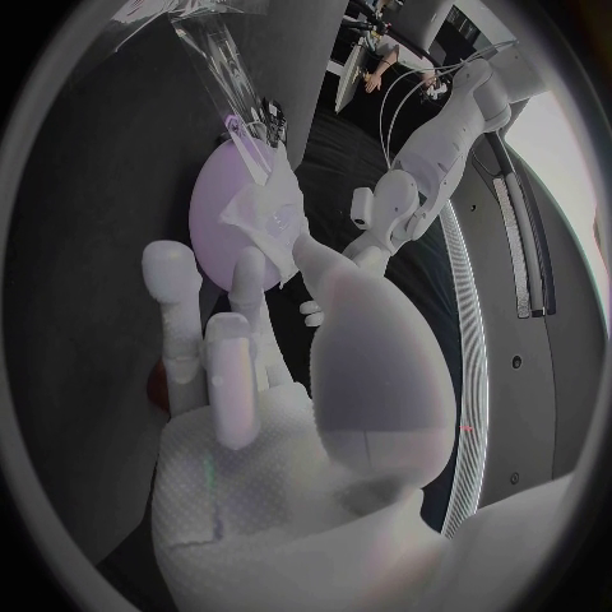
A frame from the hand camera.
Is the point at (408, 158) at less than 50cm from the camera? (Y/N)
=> Y
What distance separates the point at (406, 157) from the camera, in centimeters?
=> 24.1cm
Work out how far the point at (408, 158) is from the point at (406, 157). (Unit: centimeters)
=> 0.6cm
